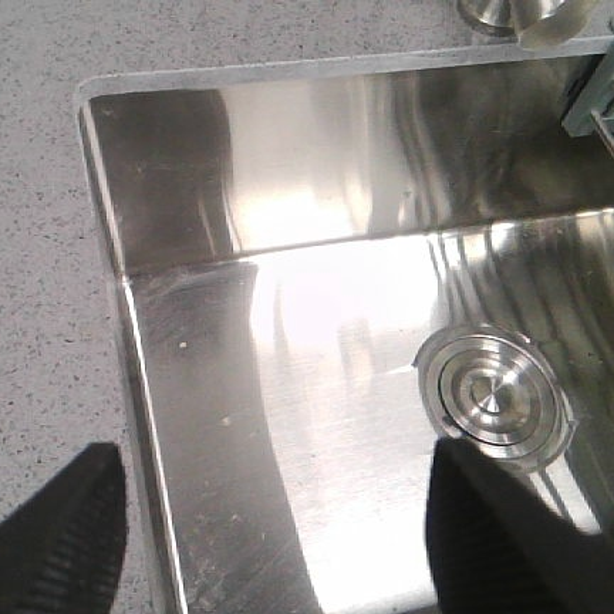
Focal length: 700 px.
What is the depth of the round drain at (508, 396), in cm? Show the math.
True size ~ 13.6 cm
Opposite edges: (420, 352), (571, 428)
Size in the image = sqrt((571 - 420)**2 + (428 - 352)**2) = 169 px
Depth = focal length * true size / size in the image = 700 * 13.6 / 169 = 56.3 cm
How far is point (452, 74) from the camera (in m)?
0.492
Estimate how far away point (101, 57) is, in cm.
42.7
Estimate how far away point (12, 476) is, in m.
0.292
